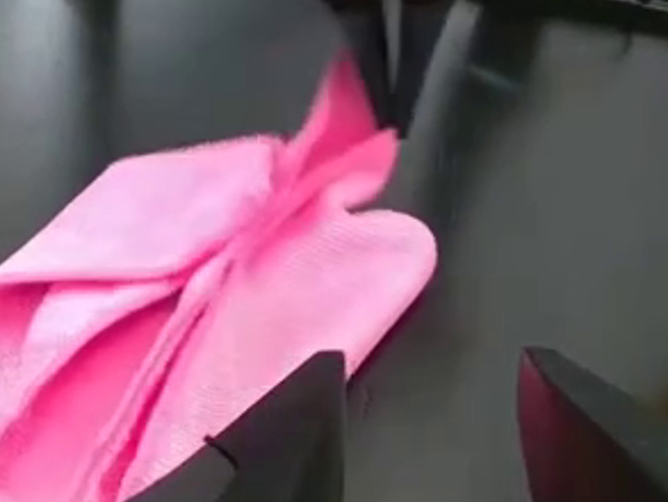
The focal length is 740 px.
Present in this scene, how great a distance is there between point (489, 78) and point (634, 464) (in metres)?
0.42

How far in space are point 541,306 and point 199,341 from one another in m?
0.14

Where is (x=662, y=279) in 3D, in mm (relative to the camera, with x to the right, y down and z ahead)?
(150, 13, 332)

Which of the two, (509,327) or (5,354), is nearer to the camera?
(5,354)

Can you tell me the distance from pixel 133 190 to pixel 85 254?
0.05 m

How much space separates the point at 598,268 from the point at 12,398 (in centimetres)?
24.4

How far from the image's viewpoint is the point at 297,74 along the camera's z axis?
43.8 centimetres

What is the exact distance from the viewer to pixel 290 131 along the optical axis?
388mm

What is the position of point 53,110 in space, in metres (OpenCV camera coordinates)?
(-0.139, -0.070, 0.372)

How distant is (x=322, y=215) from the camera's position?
310 millimetres

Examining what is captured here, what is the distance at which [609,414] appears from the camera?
0.08m

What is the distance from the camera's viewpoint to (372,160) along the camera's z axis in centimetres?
32.0

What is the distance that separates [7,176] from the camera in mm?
328

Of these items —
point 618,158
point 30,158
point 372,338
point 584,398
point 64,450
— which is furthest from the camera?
point 618,158

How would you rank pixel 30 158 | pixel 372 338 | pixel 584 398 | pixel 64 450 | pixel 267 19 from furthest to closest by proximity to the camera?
pixel 267 19, pixel 30 158, pixel 372 338, pixel 64 450, pixel 584 398

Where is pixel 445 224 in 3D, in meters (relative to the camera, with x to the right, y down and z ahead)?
(0.052, -0.012, 0.343)

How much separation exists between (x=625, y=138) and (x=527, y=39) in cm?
12.8

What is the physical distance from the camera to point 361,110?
0.31 meters

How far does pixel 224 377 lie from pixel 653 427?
0.19 m

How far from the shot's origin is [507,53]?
500 millimetres

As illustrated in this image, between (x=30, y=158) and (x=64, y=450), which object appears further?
(x=30, y=158)

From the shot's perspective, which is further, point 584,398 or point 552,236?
point 552,236

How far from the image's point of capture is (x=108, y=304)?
10.04 inches
